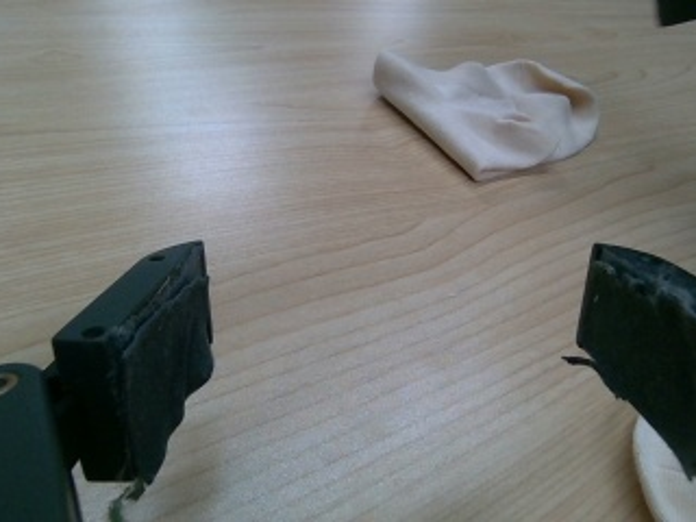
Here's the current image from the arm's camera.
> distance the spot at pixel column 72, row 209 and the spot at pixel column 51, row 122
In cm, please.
5.3
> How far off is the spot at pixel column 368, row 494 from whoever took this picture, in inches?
4.4
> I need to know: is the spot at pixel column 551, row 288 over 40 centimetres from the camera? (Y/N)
N
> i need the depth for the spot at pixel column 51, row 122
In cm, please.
18.5
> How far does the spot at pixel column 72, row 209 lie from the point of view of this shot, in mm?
157
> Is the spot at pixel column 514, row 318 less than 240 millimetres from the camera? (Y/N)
Y
